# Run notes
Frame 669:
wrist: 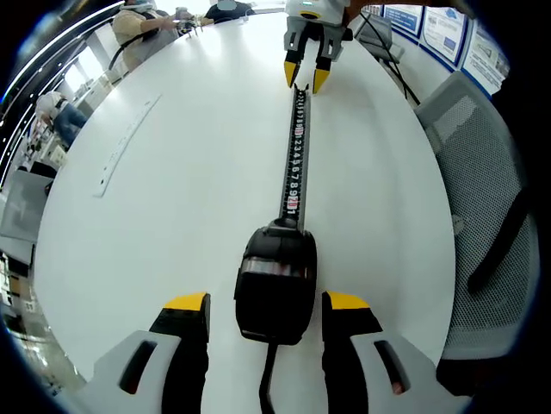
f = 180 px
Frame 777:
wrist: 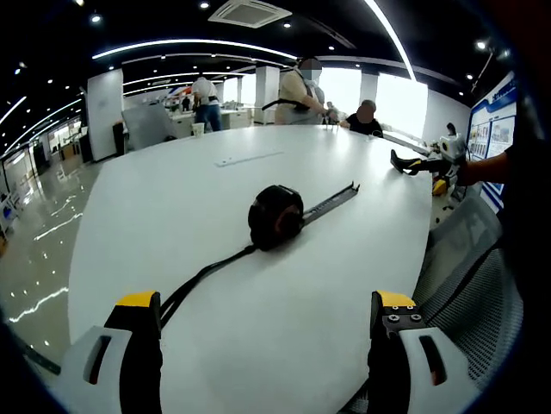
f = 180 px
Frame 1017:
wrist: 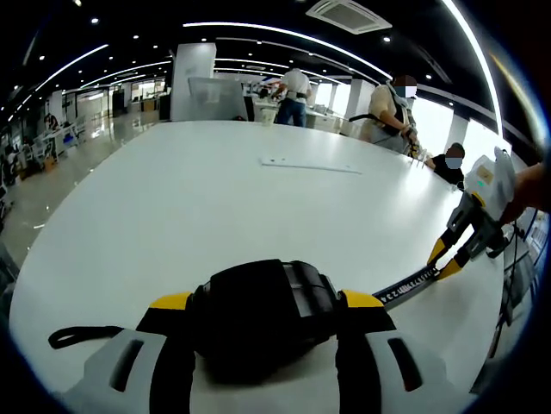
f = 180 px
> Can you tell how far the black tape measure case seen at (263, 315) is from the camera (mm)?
about 65 millimetres
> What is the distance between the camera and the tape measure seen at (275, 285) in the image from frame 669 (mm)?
about 82 millimetres
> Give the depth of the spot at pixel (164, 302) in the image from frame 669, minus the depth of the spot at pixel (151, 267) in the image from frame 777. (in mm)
-63 millimetres
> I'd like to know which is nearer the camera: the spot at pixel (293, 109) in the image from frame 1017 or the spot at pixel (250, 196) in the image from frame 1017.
the spot at pixel (250, 196) in the image from frame 1017
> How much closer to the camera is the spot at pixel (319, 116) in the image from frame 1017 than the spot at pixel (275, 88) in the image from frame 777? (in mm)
2230 millimetres
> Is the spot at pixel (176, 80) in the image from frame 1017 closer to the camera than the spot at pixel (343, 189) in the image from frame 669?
no
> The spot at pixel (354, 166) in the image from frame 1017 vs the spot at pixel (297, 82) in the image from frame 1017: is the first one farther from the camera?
no
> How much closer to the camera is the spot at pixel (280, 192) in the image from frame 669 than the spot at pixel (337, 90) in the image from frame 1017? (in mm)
5078 millimetres
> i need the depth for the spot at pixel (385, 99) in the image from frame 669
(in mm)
about 255 millimetres
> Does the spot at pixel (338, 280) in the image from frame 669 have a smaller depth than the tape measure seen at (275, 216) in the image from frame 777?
yes
